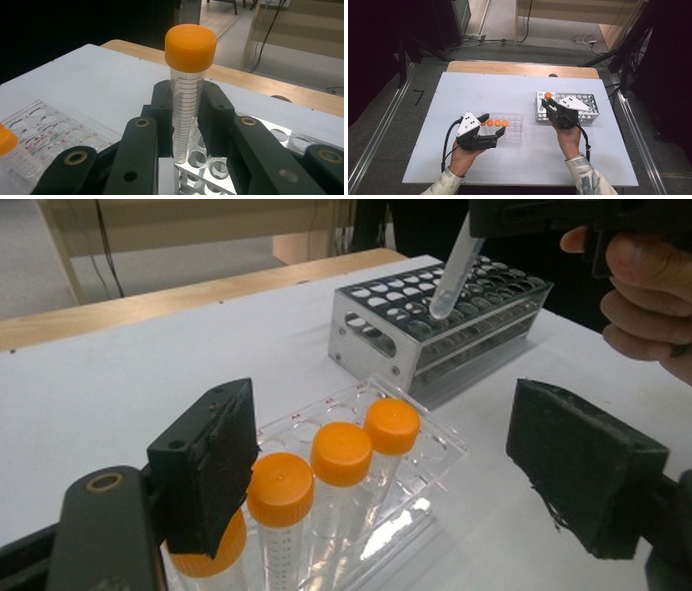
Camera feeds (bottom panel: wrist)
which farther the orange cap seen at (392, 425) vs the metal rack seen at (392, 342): the metal rack
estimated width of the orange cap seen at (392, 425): 20 millimetres
